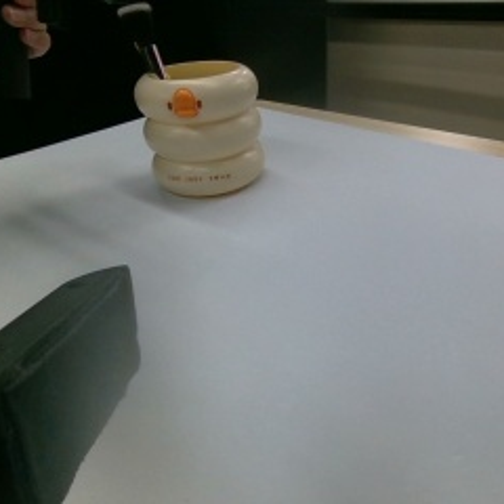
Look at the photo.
**How wide should I open the fingers to get around the cup located at <198, 131>? Write numbers in words.**
Ten centimetres

